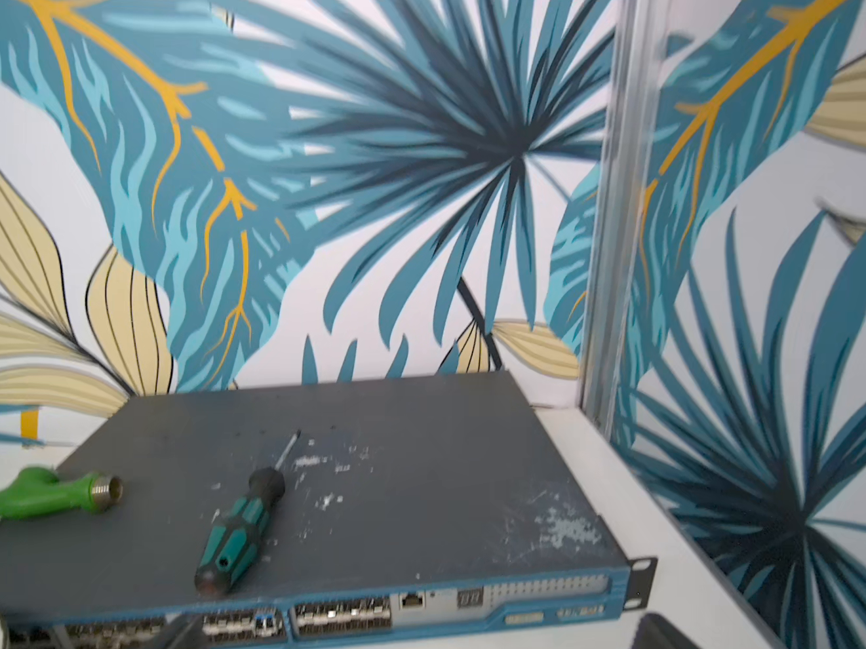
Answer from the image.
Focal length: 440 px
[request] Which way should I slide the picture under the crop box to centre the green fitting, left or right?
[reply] right
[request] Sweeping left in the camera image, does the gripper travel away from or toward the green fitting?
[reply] toward
